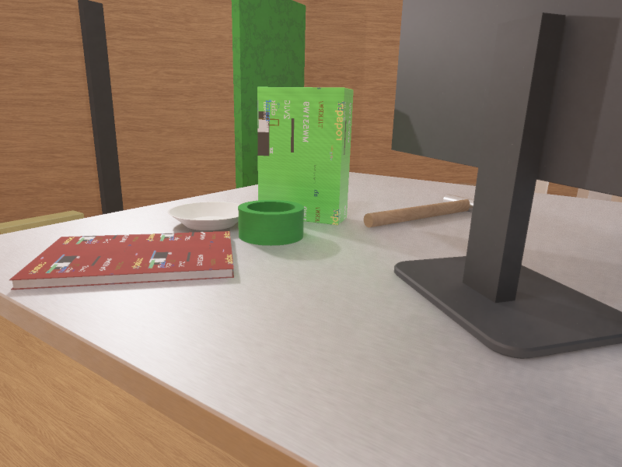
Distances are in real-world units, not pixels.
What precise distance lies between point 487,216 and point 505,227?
1.13 inches

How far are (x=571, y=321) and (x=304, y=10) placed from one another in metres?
2.132

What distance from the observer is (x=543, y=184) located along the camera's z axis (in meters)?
2.382

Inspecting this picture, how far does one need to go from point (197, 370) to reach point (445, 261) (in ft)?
1.160

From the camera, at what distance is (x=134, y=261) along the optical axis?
0.513 m

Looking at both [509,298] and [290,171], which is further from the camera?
[290,171]

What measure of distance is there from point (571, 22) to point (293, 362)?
0.371 m

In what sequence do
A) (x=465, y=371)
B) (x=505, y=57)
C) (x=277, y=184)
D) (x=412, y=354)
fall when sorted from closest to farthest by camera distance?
1. (x=465, y=371)
2. (x=412, y=354)
3. (x=505, y=57)
4. (x=277, y=184)

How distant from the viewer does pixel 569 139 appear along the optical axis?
1.209 ft

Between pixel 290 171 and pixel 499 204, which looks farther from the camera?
pixel 290 171

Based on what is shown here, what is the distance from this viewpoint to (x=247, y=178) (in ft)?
6.534

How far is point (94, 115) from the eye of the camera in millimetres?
2497

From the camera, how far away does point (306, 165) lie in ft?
2.428

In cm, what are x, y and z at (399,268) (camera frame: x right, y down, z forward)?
(10.9, 4.4, 52.0)

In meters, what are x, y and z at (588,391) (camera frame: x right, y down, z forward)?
(0.206, 0.117, 0.313)

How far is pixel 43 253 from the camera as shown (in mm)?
533

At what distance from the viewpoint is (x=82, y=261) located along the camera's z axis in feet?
1.666
